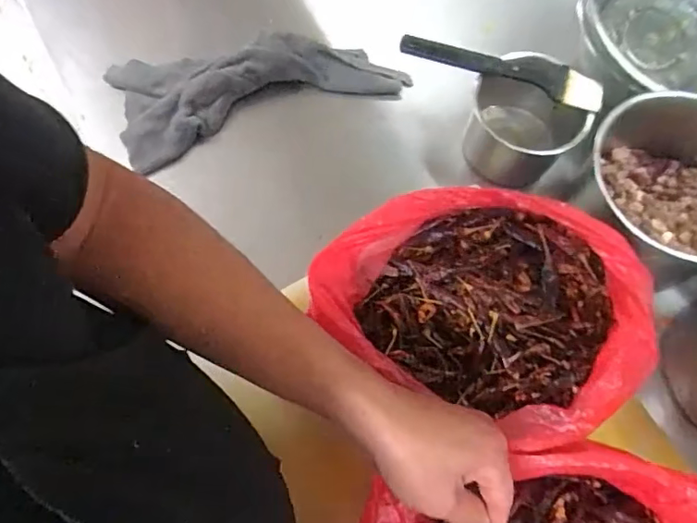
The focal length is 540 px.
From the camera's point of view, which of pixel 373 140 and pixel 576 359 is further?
pixel 373 140

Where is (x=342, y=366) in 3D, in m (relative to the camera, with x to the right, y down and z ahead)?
(-0.004, 0.068, 0.348)

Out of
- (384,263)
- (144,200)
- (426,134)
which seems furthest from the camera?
(426,134)

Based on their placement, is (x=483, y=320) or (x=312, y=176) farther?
(x=312, y=176)

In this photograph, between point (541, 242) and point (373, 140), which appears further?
point (373, 140)

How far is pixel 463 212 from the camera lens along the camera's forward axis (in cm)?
50.4

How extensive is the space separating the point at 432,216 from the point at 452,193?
29 millimetres

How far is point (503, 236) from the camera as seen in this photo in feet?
1.618

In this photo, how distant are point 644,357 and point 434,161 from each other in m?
0.314

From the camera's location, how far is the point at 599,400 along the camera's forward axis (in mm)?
396

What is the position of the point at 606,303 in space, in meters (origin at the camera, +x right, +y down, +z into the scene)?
(0.219, 0.036, 0.454)

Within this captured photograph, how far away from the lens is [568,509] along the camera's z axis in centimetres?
42.6

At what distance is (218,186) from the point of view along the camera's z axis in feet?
2.125

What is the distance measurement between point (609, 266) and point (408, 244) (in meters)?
0.174

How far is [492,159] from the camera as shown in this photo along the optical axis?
60.8 centimetres

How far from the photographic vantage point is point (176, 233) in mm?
360

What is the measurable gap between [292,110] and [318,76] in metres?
0.052

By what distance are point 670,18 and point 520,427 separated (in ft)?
1.742

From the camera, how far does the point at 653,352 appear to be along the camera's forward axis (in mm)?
411

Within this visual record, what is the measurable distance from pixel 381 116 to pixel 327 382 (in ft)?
1.269

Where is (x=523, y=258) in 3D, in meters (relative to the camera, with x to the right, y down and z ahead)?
(0.155, -0.003, 0.474)

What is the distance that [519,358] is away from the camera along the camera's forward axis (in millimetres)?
442

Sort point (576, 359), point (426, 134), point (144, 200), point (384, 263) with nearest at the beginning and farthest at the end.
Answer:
point (144, 200) → point (576, 359) → point (384, 263) → point (426, 134)
